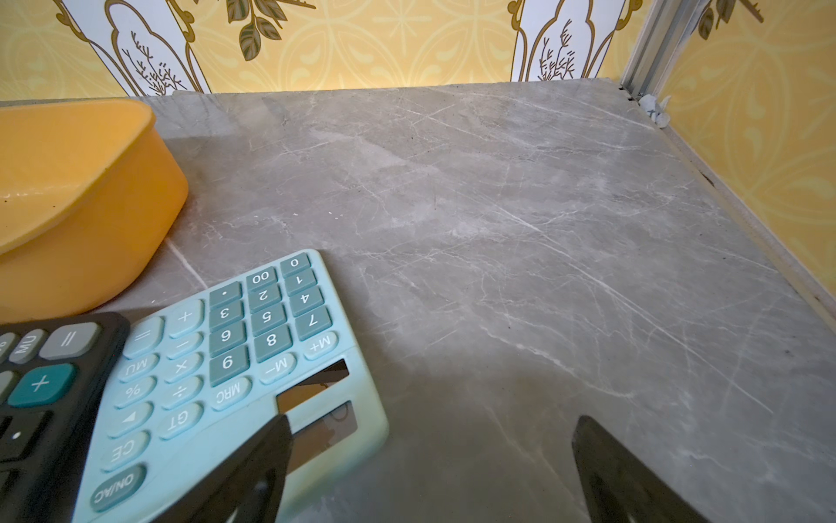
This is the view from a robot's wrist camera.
Query: After a quarter turn to the left, which edge would the light blue calculator be closer to, the bottom or top? Answer in JSON.
Result: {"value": "bottom"}
Query: Which side of the light blue calculator is its near side to the gripper, left or right, as the camera sees it? Answer in JSON.
Result: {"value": "right"}
Query: Suppose two copies of the yellow storage box at pixel (94, 188) slid sideways at the same speed in opposite directions. Which way, left or right, is the one that exits the photo first going? Answer in JSON.
Result: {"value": "left"}
